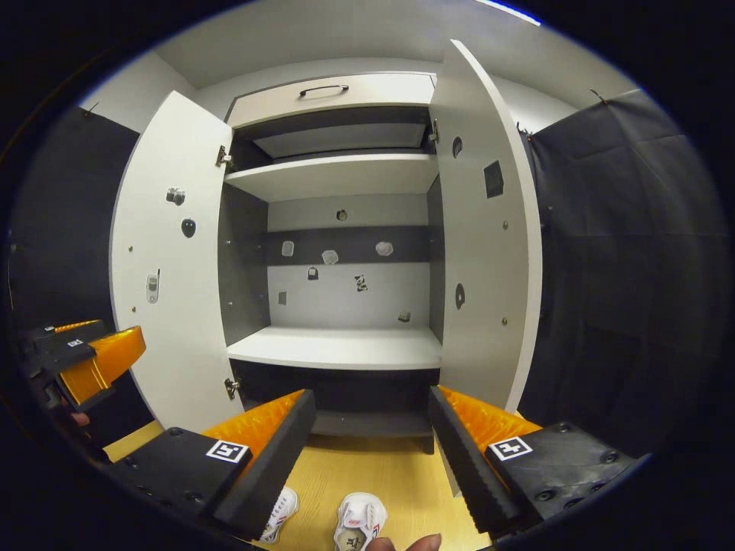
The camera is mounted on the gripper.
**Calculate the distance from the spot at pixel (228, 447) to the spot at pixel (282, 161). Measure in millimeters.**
Approx. 846 mm

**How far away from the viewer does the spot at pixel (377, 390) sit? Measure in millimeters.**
Approx. 625 mm

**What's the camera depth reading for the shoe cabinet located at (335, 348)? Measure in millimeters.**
Approx. 526 mm

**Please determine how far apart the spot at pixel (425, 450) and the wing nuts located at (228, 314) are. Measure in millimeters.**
Not in view

